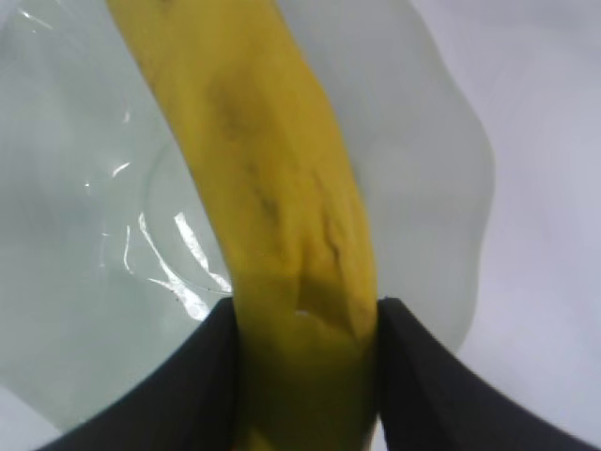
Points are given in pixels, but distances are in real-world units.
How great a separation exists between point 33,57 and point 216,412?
0.165 m

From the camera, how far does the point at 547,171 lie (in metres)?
0.246

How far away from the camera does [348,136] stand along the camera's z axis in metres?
0.239

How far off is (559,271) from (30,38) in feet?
0.883

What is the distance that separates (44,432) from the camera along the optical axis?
23.1 centimetres

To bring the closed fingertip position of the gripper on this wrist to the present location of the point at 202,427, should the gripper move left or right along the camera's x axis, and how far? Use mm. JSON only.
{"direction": "left", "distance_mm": 19}

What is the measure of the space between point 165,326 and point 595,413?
23.0cm

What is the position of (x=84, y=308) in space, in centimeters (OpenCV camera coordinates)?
(-9.8, 4.4, 21.1)

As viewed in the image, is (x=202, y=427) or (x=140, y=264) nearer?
(x=202, y=427)

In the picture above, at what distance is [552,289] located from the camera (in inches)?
9.68

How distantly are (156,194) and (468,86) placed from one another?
171 millimetres

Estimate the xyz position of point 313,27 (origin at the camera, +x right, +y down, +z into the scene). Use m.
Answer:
(0.006, -0.088, 0.223)

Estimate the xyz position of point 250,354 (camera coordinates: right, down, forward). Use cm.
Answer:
(-1.1, 3.0, 9.7)

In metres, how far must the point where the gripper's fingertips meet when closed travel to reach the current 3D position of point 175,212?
0.137

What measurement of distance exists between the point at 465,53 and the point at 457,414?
0.216 meters

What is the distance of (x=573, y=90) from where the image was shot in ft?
0.809

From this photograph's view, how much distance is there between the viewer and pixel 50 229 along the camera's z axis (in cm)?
20.7

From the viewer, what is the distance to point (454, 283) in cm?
24.3

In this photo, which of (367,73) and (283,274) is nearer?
(283,274)

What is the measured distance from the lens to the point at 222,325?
0.330 ft

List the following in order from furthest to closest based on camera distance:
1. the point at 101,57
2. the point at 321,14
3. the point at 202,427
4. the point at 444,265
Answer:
the point at 444,265
the point at 321,14
the point at 101,57
the point at 202,427

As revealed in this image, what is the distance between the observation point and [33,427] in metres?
0.231

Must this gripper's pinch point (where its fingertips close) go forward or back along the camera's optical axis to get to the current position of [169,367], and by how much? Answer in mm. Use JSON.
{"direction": "back", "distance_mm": 35}

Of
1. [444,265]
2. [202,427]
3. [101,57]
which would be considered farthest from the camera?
[444,265]

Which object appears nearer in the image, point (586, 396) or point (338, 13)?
point (338, 13)

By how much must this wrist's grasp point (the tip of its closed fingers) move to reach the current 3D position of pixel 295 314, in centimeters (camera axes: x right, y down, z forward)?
(-0.4, -1.5, -2.9)

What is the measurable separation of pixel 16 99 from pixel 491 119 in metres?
0.221
